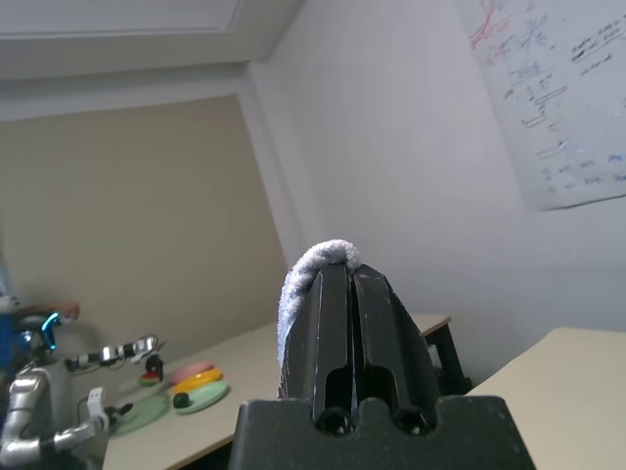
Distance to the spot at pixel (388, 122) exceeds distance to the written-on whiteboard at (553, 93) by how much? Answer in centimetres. 58 cm
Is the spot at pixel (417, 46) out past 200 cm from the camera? no
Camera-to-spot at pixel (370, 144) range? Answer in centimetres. 187 cm
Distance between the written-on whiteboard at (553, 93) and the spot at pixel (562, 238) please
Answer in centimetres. 46 cm
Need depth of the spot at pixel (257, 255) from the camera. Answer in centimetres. 227 cm
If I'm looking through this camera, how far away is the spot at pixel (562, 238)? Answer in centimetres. 126 cm
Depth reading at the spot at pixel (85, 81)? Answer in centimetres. 197 cm
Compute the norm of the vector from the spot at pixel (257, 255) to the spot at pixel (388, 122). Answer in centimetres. 105 cm
